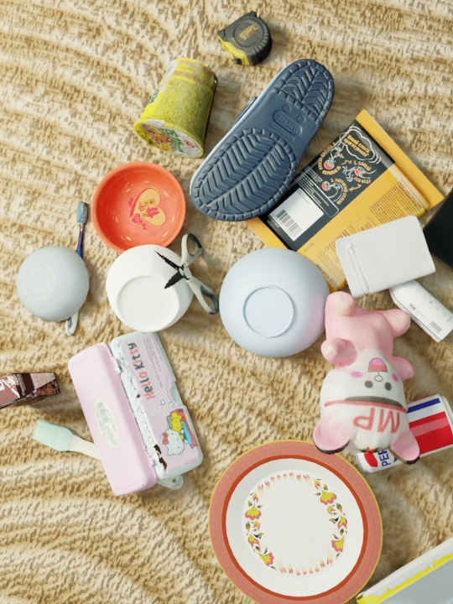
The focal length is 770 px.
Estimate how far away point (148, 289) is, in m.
0.98
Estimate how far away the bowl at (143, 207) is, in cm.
105.1
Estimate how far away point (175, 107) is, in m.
0.98
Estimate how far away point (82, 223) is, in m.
1.06
